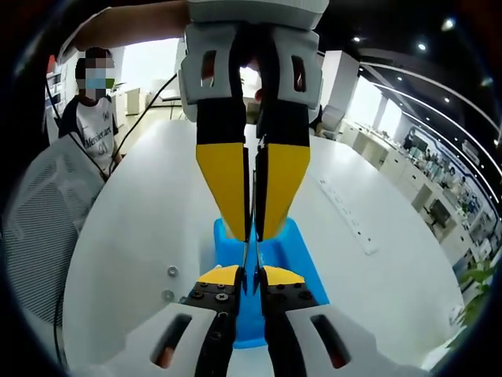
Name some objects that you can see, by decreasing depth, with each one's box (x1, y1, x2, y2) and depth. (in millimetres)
1. white cabinet: [126, 88, 146, 115], 2727 mm
2. white cabinet: [338, 123, 359, 148], 2638 mm
3. white power strip: [316, 180, 378, 255], 320 mm
4. metal nut: [167, 265, 179, 277], 194 mm
5. metal nut: [162, 290, 175, 302], 164 mm

